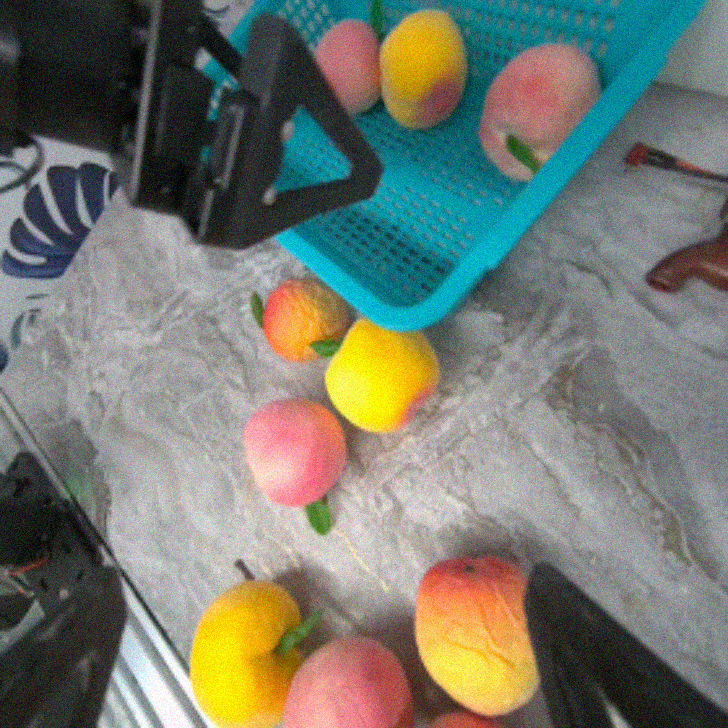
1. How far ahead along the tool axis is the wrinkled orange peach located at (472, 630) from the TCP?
0.067 m.
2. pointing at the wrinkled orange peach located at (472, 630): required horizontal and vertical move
0.073 m right and 0.123 m down, then it's aligned.
